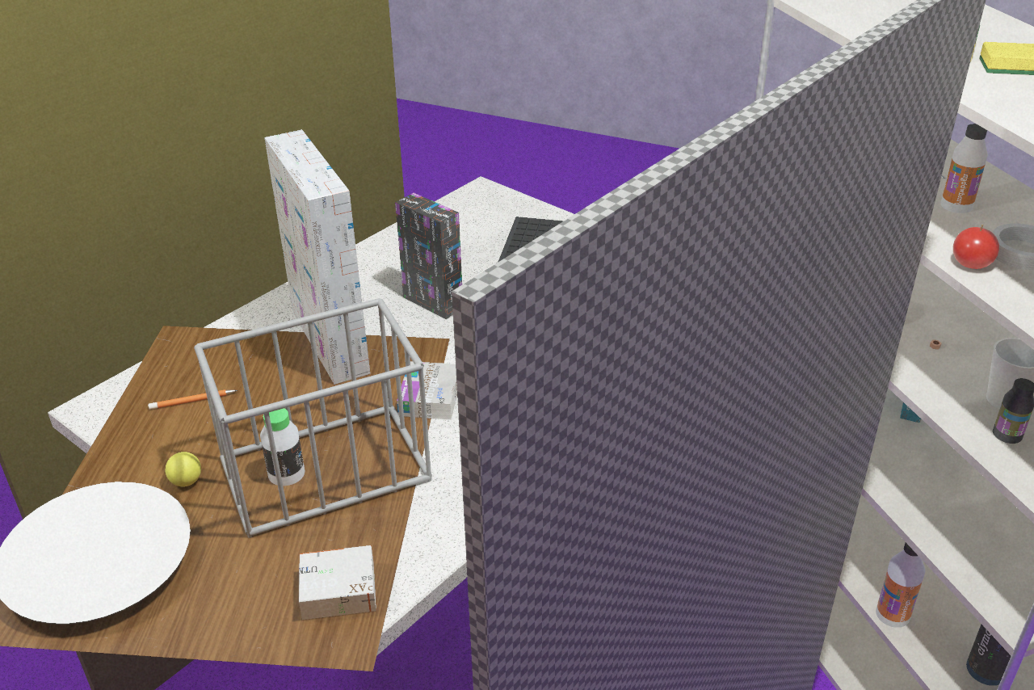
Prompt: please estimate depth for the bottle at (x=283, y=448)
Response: 1.31 metres.

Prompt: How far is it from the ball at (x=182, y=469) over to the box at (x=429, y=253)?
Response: 0.48 metres.

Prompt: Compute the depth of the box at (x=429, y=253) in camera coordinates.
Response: 1.58 metres.

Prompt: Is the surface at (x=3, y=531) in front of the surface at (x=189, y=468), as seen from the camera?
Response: Nope.

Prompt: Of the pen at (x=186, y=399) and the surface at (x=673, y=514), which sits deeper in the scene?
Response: The pen at (x=186, y=399).

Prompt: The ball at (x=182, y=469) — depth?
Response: 1.32 metres.

